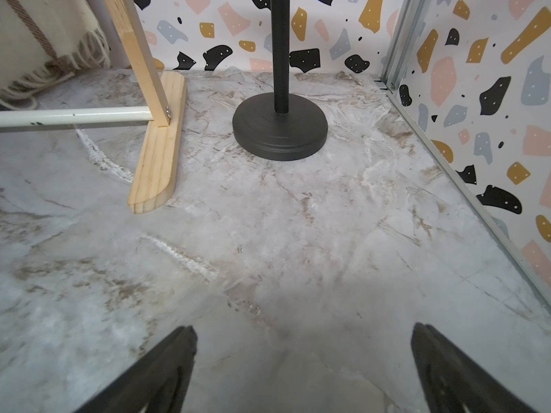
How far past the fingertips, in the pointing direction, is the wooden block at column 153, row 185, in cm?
Approx. 11.7 cm

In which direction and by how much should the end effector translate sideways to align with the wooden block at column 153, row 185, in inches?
5.1 in left

